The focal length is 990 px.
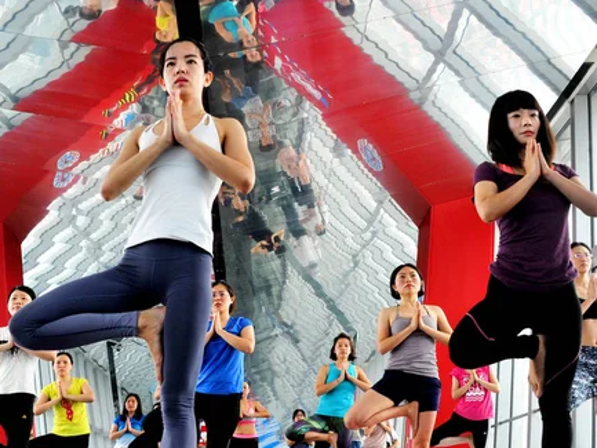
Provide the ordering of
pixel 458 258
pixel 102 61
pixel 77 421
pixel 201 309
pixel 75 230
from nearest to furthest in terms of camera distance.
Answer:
1. pixel 201 309
2. pixel 77 421
3. pixel 102 61
4. pixel 458 258
5. pixel 75 230

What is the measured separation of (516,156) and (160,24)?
678 centimetres

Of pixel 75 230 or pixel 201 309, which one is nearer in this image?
pixel 201 309

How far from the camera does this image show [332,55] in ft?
35.8

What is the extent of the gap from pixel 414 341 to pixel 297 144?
7665 millimetres

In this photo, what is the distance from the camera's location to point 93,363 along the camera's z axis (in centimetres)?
3414

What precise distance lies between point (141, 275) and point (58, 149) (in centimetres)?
1004

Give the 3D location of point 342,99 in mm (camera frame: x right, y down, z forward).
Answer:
(540, -1521, 12152)

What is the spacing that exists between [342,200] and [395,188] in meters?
1.59

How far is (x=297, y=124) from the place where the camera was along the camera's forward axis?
13277 millimetres

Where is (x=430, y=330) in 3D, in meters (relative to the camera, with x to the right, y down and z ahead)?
(0.88, 0.70, 6.55)

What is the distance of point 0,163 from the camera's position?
1343cm

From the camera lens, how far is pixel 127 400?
46.0 ft

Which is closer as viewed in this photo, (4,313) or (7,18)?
(7,18)

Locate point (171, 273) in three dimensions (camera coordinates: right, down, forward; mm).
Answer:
(-427, 167, 3311)

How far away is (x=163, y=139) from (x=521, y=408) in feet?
39.5

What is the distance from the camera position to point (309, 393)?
36.8m

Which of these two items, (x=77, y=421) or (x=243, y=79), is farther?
(x=243, y=79)

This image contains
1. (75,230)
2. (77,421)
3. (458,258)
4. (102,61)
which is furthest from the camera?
(75,230)

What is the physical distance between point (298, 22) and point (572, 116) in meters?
4.04

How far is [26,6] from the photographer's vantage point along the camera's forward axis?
913 centimetres

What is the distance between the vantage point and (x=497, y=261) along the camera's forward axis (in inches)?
147

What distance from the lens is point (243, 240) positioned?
720 inches
